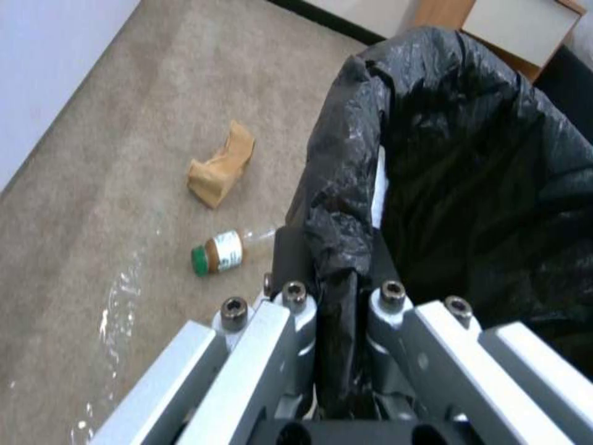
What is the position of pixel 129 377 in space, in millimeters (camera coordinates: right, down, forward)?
(-256, 179, 454)

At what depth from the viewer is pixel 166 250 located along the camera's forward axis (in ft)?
1.889

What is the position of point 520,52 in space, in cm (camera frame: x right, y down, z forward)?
(79.8, -45.4, 106.9)

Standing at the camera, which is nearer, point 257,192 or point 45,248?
point 45,248

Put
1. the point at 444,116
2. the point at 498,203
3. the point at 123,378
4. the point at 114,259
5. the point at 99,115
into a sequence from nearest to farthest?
1. the point at 444,116
2. the point at 498,203
3. the point at 123,378
4. the point at 114,259
5. the point at 99,115

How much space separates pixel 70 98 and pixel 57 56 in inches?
3.80

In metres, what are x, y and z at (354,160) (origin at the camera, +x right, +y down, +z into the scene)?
(0.022, -0.018, 0.117)

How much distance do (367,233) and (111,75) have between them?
861 millimetres

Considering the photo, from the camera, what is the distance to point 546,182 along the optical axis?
174 mm

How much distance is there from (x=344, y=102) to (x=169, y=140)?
68.0 centimetres

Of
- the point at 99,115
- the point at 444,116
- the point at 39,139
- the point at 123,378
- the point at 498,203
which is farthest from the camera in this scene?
the point at 99,115

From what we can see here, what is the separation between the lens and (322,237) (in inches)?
4.31

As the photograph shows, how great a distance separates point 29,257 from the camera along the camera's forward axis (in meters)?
0.490

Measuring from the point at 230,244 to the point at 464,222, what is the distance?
443 millimetres

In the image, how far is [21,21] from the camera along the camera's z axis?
493 mm

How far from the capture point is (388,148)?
0.541 ft

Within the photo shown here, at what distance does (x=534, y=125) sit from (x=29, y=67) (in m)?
0.723

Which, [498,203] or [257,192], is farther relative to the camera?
[257,192]

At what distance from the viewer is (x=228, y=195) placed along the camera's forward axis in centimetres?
69.2

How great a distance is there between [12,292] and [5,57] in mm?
279

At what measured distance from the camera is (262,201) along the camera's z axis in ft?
2.355

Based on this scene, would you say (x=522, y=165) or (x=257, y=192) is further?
(x=257, y=192)

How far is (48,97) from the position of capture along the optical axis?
58.6 centimetres
